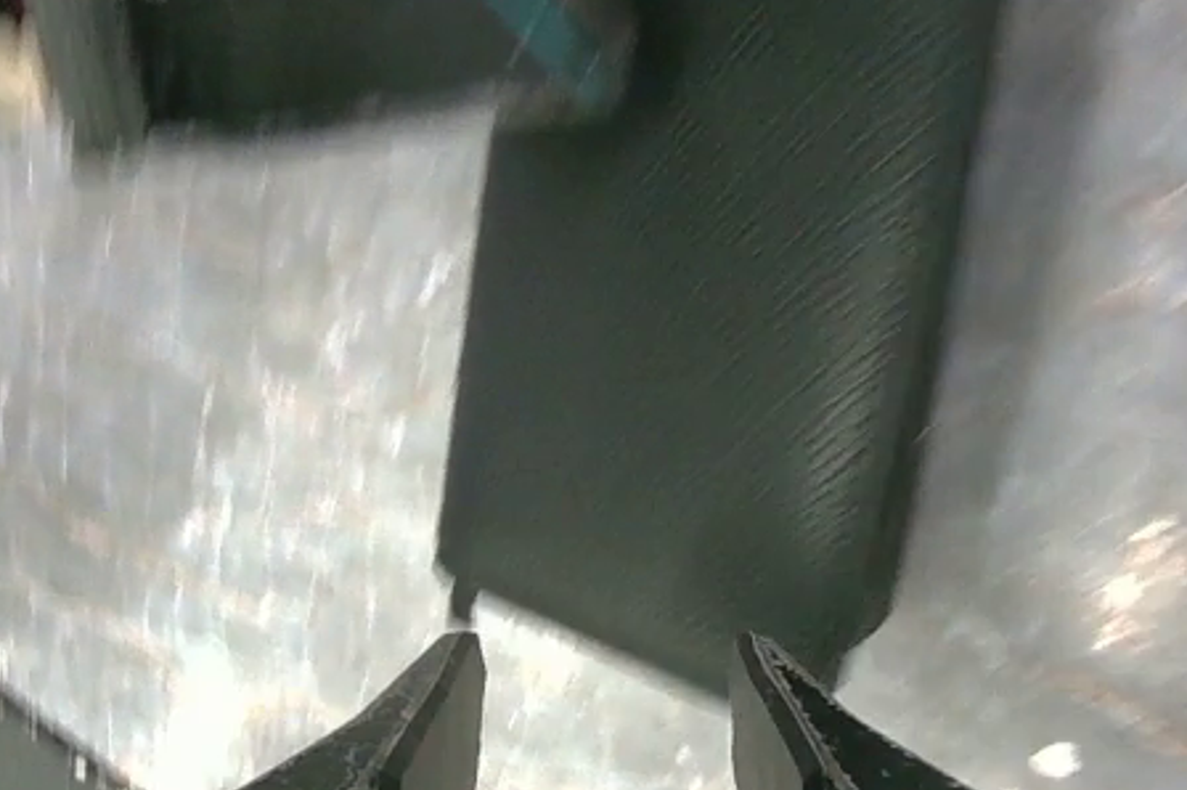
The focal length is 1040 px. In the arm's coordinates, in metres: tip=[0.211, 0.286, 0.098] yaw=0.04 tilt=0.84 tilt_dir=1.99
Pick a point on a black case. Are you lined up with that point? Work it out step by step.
Black case: pixel (711, 279)
Where the gripper would land if lowered straight down: (722, 590)
Gap right in the picture: about -0.002 m
Gap up in the picture: about 0.059 m
Picture right, in the arm's axes = (cos(yaw), sin(yaw)) = (cos(0.04), sin(0.04)) = (0.999, 0.040)
Picture up, in the arm's axes = (-sin(yaw), cos(yaw)) = (-0.040, 0.999)
Move = gap right * picture right + gap up * picture up = -0.002 * (0.999, 0.040) + 0.059 * (-0.040, 0.999) = (-0.004, 0.059) m
New position = tip + move = (0.211, 0.286) + (-0.004, 0.059) = (0.207, 0.345) m
Length of the move = sqrt((-0.004)^2 + 0.059^2) = 0.059 m
Lined up (within 0.02 m)? 0.059 >= 0.02, so no
